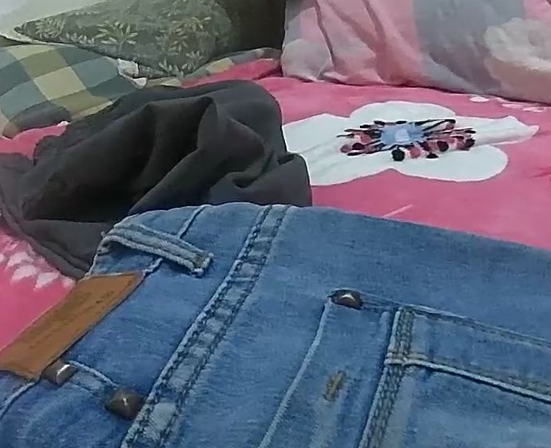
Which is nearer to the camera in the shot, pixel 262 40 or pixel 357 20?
pixel 357 20

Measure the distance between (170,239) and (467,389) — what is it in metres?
0.136

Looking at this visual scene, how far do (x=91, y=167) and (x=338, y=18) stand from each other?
21.00 inches

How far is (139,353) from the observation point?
186 millimetres

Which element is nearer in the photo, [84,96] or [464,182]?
[464,182]

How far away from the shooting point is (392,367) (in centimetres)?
18.2

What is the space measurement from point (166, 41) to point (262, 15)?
18.2cm

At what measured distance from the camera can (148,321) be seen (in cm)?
20.2

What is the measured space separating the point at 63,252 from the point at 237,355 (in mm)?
172

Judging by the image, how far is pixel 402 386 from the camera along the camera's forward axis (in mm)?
174

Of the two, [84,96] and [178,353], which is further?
[84,96]

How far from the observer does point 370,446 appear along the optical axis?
0.499ft

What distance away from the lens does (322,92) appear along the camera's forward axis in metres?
0.693

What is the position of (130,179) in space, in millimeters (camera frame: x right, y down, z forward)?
(-79, -26, 318)

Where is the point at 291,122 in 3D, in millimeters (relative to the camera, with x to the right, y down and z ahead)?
(15, -102, 585)

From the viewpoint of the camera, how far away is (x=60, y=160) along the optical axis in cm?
33.4

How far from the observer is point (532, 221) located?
0.359 m

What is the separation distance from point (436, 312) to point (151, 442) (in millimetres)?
115

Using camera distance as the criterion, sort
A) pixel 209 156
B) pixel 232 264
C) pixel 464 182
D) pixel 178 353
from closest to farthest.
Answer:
pixel 178 353, pixel 232 264, pixel 209 156, pixel 464 182

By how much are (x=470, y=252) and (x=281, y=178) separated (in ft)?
0.438

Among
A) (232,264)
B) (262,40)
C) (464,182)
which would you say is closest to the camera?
(232,264)

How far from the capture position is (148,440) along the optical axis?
0.153m

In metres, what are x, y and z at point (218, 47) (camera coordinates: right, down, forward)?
(-0.086, -0.262, 0.838)
